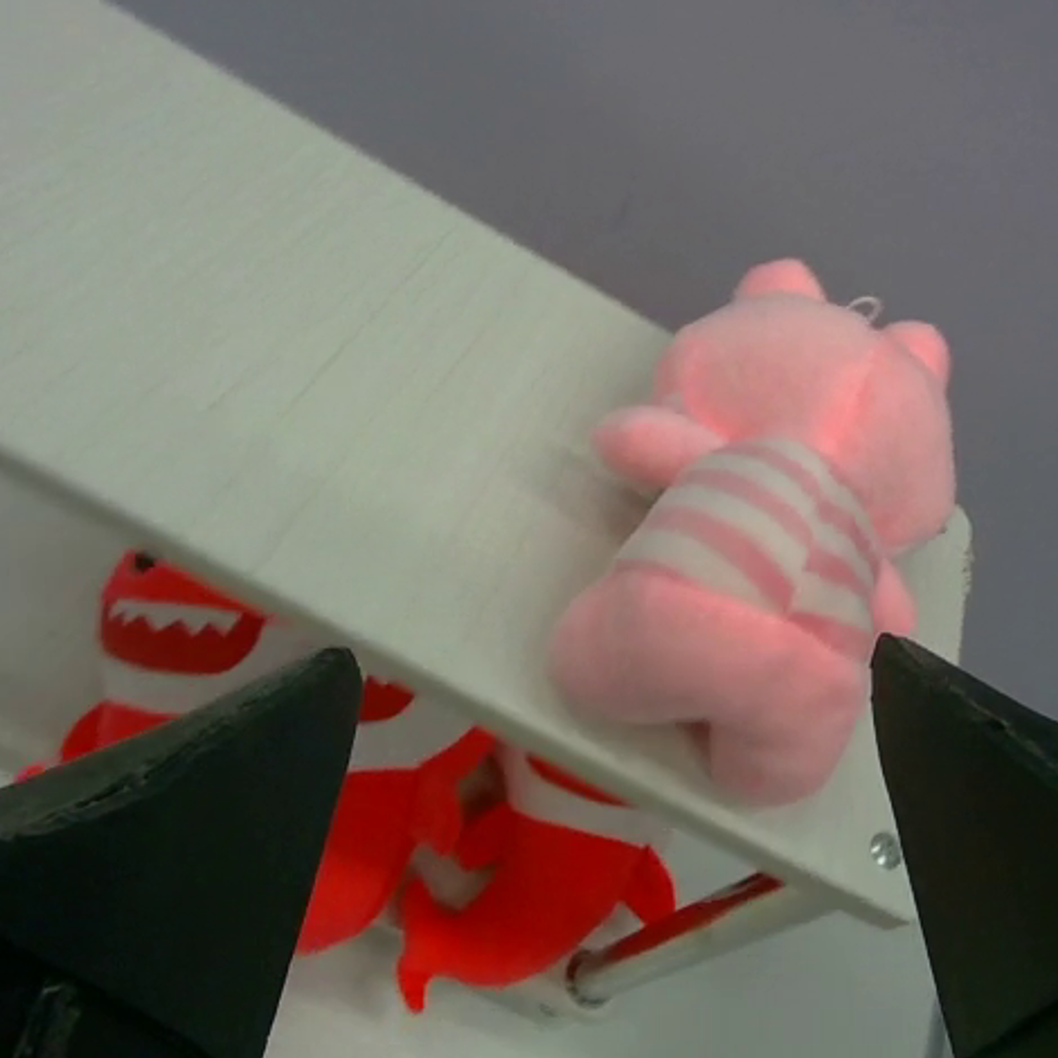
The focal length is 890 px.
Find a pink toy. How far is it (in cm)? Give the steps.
Position in the image: (791, 437)
Endpoints: (596, 445), (911, 597)
Size in the image = sqrt((911 - 596)^2 + (597 - 445)^2) = 350 px
True size ≈ 11.0 cm
Distance = focal length * true size / size in the image = 890 * 11.0 / 350 = 28.0 cm
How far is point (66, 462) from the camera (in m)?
0.24
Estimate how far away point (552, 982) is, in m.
0.49
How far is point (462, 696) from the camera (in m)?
0.26
